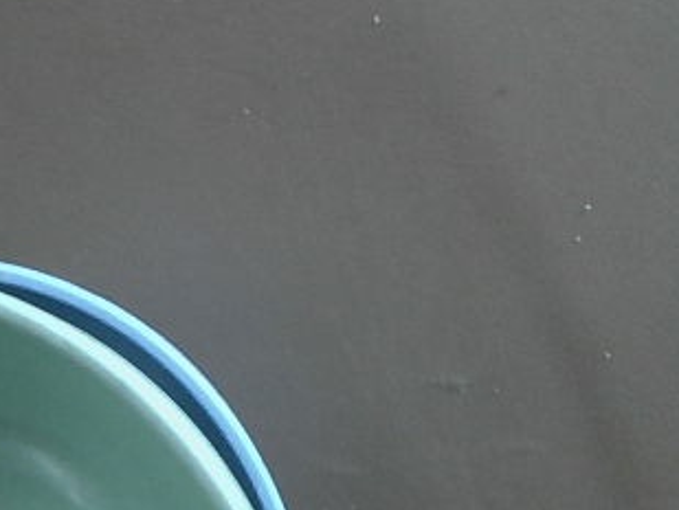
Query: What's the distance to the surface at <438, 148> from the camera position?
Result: 23.5 centimetres
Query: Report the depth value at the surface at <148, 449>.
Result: 18.8 centimetres
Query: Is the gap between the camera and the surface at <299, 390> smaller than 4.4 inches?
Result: no
